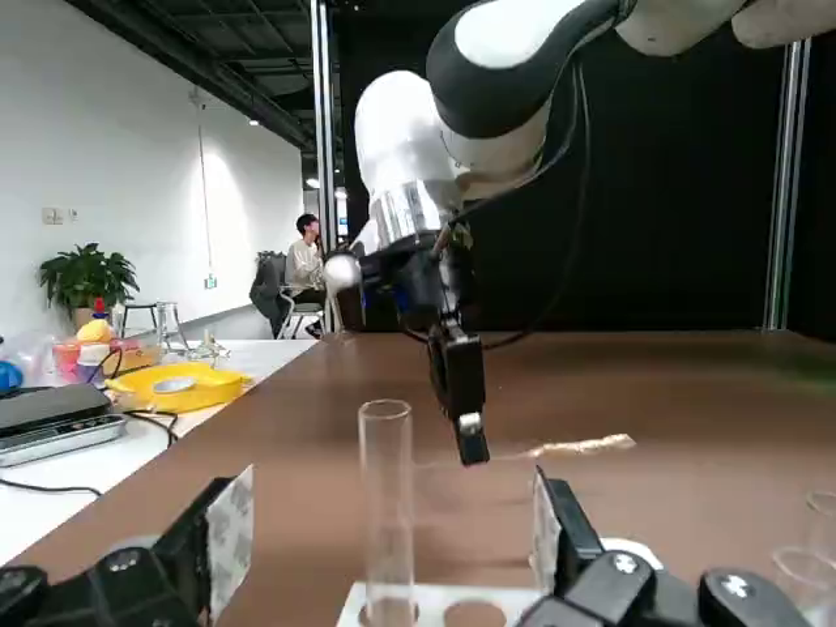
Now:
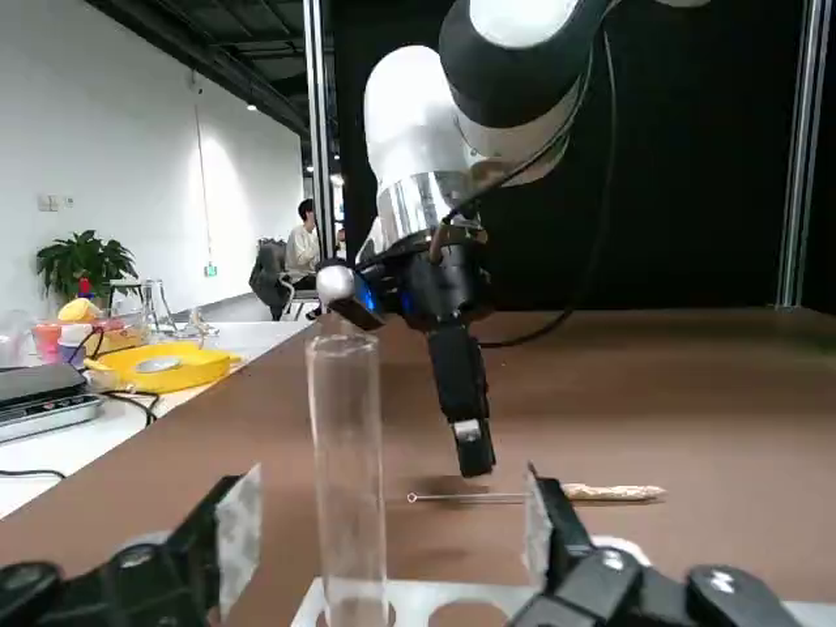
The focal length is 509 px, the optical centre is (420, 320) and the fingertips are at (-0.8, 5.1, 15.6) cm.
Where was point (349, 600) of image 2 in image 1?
[386, 598]
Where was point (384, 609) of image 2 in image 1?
[411, 608]
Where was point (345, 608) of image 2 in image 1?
[383, 605]
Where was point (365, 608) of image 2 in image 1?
[397, 606]
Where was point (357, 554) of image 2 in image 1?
[396, 559]
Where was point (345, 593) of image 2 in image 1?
[383, 592]
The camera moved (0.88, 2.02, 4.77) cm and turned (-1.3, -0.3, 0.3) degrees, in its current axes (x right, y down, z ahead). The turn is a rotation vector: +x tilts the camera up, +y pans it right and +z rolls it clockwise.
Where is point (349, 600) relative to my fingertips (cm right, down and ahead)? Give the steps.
Match in image 1: (386, 598)
Lens distortion: small
With the camera's turn undone = (386, 598) rotated by (1.3, 0.3, -0.3) degrees = (390, 583)
Disparity in x = 390 - 349 = 41 px
Pixels from centre = 390 - 420 = -30 px
Depth = (focal length * move right - pixels from centre * move ahead) / disparity = (509 * 0.88 - (-30) * 4.77) / 41 = (447.92 - (-143.1)) / 41 = 591.02 / 41 = 14.4 cm
Right of the camera = (x - centre x) * depth / focal length = (349 - 420) * 14.4 / 509 = -2.0 cm
Down from the camera = (y - centre y) * depth / focal length = (600 - 320) * 14.4 / 509 = 7.9 cm
Offset = (right, down, depth) - fingertips = (-2.0, 7.9, 14.4) - (-0.8, 5.1, 15.6) = (-1.2, 2.8, -1.2) cm
Between the fingers? no
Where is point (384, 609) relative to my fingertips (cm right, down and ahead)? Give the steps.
Match in image 1: (411, 608)
Lens distortion: small
With the camera's turn undone = (411, 608) rotated by (1.3, 0.3, -0.3) degrees = (415, 593)
Disparity in x = 415 - 384 = 31 px
Pixels from centre = 415 - 420 = -5 px
Depth = (focal length * move right - pixels from centre * move ahead) / disparity = (509 * 0.88 - (-5) * 4.77) / 31 = (447.92 - (-23.85)) / 31 = 471.77 / 31 = 15.2 cm
Right of the camera = (x - centre x) * depth / focal length = (384 - 420) * 15.2 / 509 = -1.1 cm
Down from the camera = (y - centre y) * depth / focal length = (609 - 320) * 15.2 / 509 = 8.6 cm
Offset = (right, down, depth) - fingertips = (-1.1, 8.6, 15.2) - (-0.8, 5.1, 15.6) = (-0.3, 3.5, -0.4) cm
Between the fingers? no
